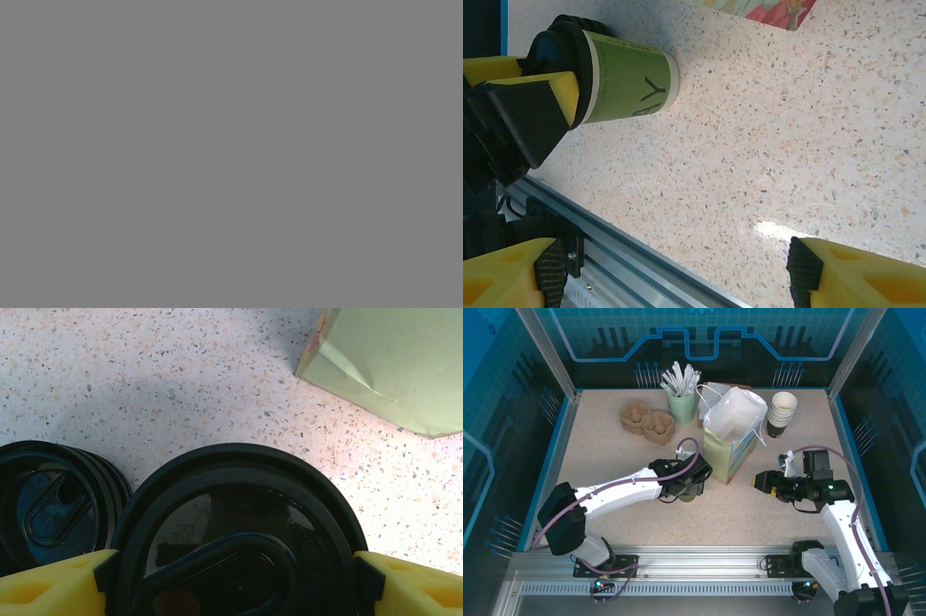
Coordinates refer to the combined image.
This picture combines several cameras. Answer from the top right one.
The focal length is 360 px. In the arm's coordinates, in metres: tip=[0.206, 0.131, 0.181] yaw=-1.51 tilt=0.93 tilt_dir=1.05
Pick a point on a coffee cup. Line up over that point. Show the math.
Coffee cup: pixel (623, 86)
Spot straight below the gripper: (895, 178)
Gap right in the picture ≈ -0.178 m
Gap up in the picture ≈ 0.064 m
Picture right, in the arm's axes = (cos(yaw), sin(yaw)) = (cos(-1.51), sin(-1.51)) = (0.061, -0.998)
Picture up, in the arm's axes = (-sin(yaw), cos(yaw)) = (0.998, 0.061)
Move = gap right × picture right + gap up × picture up = -0.178 × (0.061, -0.998) + 0.064 × (0.998, 0.061) = (0.053, 0.182) m
New position = tip + move = (0.206, 0.131) + (0.053, 0.182) = (0.259, 0.313) m
Distance to move = √(0.053² + 0.182²) = 0.190 m
Lined up to begin with (within 0.02 m)? 0.190 ≥ 0.02, so no
